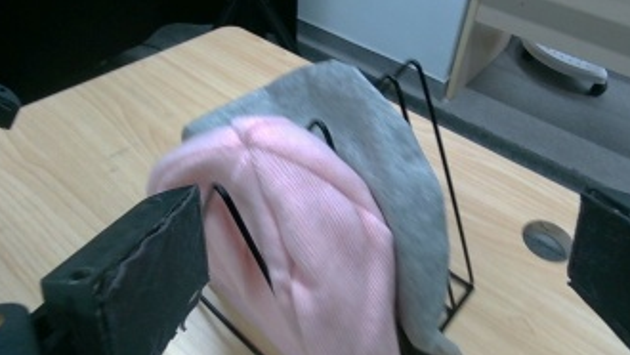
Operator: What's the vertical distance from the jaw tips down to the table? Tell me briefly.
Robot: I'd estimate 0.224 m.
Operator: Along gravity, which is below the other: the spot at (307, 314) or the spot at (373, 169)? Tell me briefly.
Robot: It's the spot at (307, 314).
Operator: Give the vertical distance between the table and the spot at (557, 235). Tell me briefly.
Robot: It's 0.000 m up.
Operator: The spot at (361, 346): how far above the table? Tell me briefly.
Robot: It's 0.109 m up.
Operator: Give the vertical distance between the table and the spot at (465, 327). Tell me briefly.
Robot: Its height is 0.000 m.
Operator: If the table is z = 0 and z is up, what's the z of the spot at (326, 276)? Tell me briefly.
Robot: Its height is 0.146 m.
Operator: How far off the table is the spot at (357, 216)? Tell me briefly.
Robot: Its height is 0.156 m.
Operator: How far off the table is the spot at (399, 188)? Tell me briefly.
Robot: Its height is 0.163 m.
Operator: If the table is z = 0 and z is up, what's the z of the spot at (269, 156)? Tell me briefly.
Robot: It's 0.186 m up.
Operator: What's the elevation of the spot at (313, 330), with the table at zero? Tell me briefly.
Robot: It's 0.125 m up.
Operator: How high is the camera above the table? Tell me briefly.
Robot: The camera is at 0.308 m.
